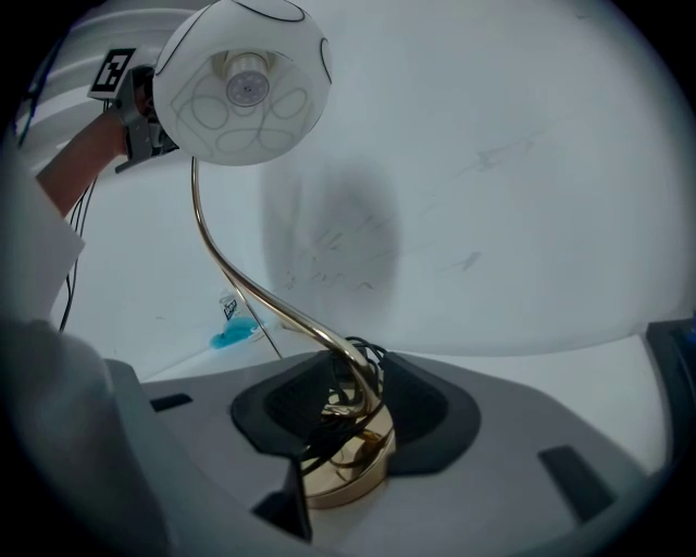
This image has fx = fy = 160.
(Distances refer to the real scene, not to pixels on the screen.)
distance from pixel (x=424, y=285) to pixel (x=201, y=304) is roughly 27.8 inches
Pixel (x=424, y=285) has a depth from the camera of 6.6 inches.
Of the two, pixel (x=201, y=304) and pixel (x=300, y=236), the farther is pixel (x=201, y=304).
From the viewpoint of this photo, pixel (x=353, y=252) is 8.6 inches away.
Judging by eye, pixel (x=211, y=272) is 20.4 inches from the camera.
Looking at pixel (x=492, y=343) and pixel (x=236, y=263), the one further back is pixel (x=236, y=263).
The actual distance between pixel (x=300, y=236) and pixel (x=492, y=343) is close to 12.3 inches.
